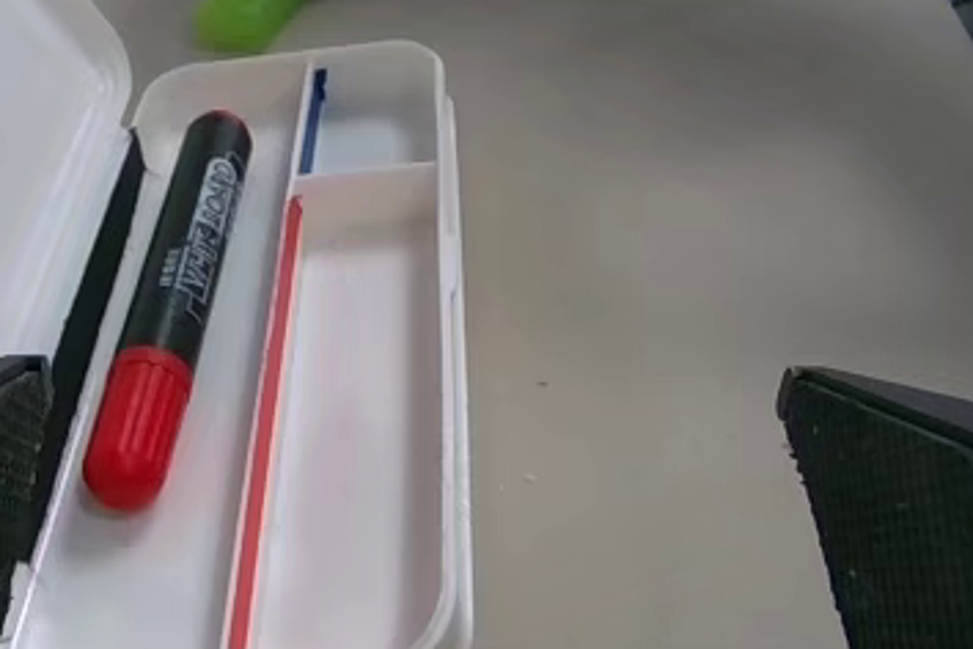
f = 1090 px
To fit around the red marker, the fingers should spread 0.015 meters.
